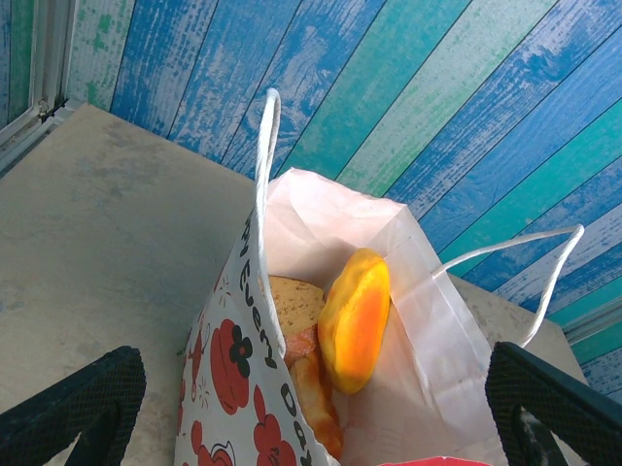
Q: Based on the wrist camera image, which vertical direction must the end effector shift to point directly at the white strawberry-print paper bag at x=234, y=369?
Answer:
Down.
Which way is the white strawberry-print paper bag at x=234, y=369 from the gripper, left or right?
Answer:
Left.
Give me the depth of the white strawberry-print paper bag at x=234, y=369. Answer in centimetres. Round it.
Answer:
23 cm.
